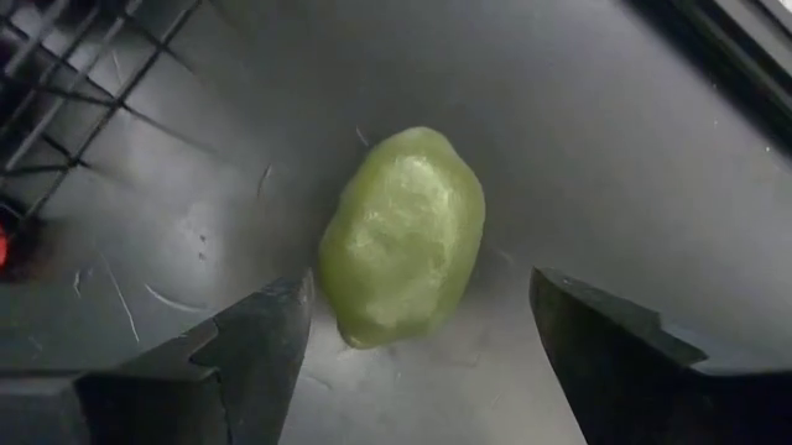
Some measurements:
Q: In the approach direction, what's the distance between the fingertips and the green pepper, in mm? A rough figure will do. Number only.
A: 23
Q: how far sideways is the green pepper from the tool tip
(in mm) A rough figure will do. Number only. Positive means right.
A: -8
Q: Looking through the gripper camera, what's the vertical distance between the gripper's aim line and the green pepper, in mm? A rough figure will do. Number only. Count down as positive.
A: -6
